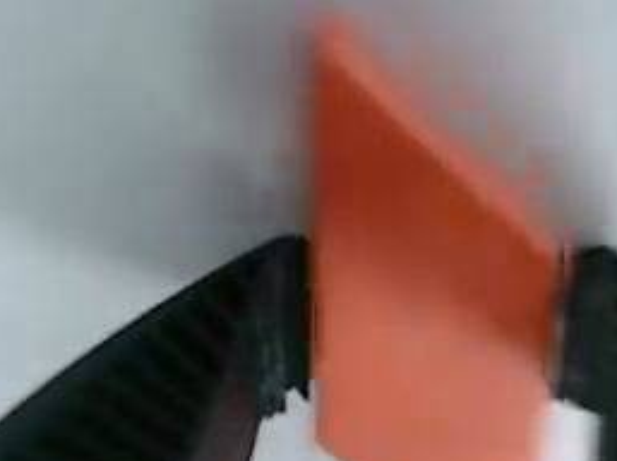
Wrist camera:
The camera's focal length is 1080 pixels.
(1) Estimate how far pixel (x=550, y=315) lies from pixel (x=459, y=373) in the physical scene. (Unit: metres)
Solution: 0.013 metres.
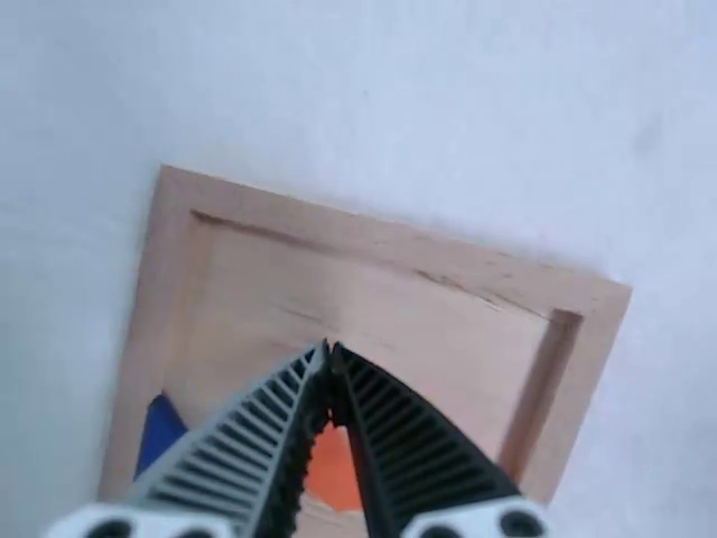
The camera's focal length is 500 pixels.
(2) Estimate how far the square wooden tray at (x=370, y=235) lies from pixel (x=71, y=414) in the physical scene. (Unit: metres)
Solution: 0.100 metres.
